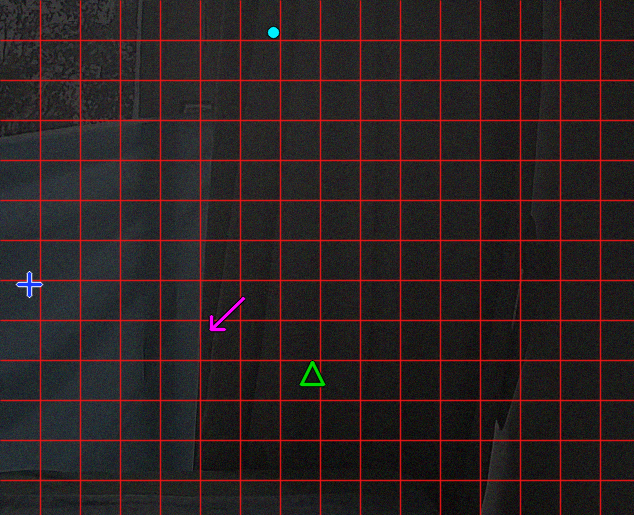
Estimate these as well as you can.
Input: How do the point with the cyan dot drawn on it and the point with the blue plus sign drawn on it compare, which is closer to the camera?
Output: The point with the cyan dot drawn on it.
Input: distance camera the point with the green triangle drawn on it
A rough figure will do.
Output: Roughly 1043 millimetres.
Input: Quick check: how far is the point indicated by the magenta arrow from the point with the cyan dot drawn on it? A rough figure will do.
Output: Roughly 508 millimetres.
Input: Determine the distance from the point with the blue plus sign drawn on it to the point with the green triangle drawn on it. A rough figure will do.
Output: Roughly 586 millimetres.
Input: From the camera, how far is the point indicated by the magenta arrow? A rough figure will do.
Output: Roughly 989 millimetres.
